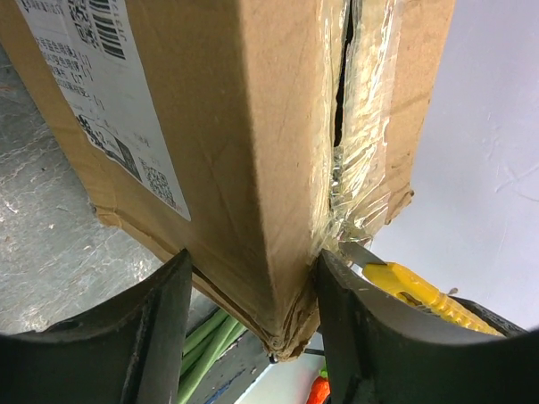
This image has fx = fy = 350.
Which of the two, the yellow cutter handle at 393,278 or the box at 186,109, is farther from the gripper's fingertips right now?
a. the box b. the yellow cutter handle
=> a
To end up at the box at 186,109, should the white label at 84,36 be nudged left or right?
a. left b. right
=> b
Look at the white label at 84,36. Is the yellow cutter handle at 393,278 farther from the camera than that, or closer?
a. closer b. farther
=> b
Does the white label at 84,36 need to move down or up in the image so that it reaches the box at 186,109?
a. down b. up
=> a
